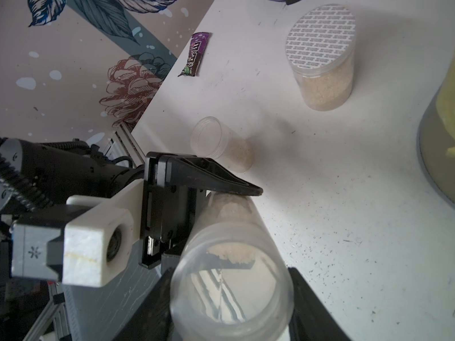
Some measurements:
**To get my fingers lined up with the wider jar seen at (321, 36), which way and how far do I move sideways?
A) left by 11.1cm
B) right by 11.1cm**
B)

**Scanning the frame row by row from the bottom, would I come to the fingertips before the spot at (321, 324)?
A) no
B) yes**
A)

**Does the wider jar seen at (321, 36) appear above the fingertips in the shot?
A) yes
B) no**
A)

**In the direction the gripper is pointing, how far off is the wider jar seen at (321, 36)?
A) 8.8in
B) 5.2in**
A)

